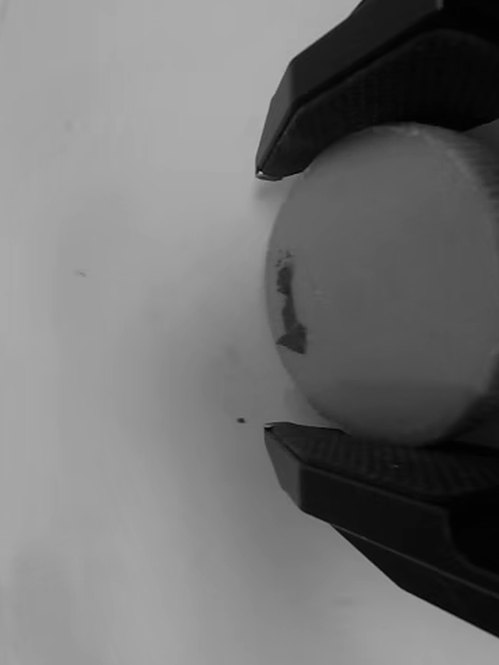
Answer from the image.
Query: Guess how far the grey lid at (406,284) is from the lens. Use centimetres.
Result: 7.2
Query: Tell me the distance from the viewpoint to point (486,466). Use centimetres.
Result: 6.7
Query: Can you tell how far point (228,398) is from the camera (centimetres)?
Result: 12.1
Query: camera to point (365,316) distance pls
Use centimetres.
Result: 7.8
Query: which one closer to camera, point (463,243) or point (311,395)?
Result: point (463,243)
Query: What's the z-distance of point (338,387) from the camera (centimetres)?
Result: 8.5
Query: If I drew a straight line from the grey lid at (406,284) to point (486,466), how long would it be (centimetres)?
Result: 2.5
